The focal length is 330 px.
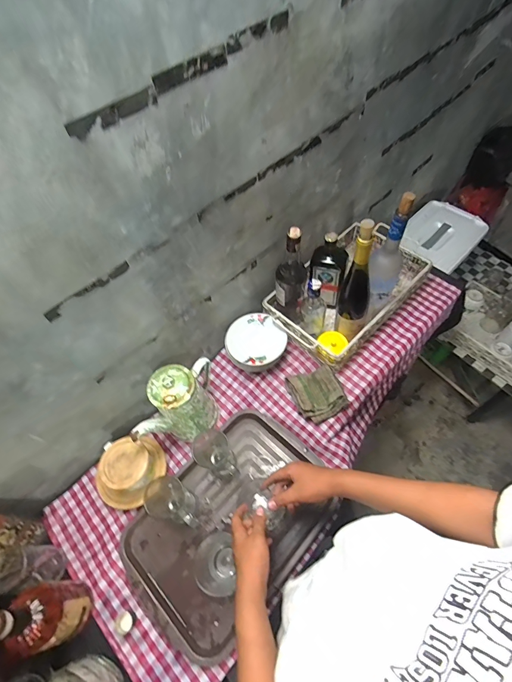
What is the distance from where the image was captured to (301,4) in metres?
0.488

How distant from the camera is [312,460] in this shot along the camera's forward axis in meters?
0.757

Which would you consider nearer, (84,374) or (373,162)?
(84,374)

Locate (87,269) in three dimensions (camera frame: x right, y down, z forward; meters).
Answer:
(-0.257, -0.108, 0.507)

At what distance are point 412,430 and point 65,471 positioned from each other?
4.580ft

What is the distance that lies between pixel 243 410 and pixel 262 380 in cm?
9.1

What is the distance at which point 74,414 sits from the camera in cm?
67.8

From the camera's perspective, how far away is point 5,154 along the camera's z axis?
35.8 centimetres

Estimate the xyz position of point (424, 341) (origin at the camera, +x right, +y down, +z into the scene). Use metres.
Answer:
(0.473, 0.003, 0.937)

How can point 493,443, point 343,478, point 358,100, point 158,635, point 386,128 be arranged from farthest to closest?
point 493,443 → point 386,128 → point 358,100 → point 158,635 → point 343,478

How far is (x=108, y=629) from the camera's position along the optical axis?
64.3 centimetres

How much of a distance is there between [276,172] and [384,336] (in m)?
0.492

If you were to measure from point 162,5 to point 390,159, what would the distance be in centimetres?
81.9

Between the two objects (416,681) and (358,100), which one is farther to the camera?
(358,100)

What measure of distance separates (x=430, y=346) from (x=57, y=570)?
1.564 meters

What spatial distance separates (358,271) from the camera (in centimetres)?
72.0

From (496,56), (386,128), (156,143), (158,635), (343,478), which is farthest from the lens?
(496,56)

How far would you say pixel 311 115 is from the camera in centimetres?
65.0

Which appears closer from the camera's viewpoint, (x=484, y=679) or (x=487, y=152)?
(x=484, y=679)

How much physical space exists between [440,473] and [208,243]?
4.577 ft

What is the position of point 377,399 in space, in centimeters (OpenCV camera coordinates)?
(32.5, 15.6, 89.5)

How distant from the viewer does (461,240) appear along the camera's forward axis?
136.9cm

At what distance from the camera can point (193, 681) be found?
1.939 ft
